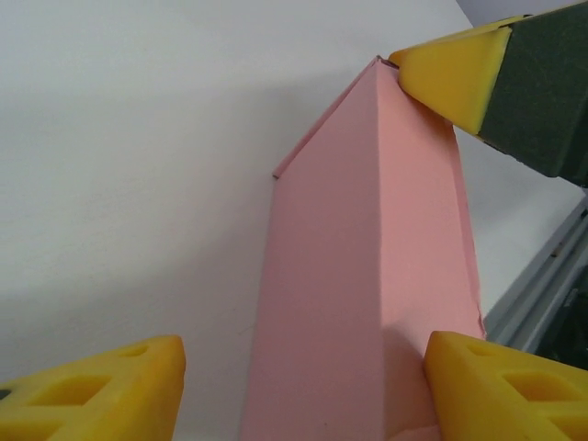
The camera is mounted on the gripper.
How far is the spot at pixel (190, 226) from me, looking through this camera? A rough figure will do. 0.17 m
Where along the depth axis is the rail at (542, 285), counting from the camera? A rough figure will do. 0.32 m
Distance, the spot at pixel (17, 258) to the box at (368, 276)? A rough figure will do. 0.13 m
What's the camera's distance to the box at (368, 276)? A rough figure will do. 0.11 m
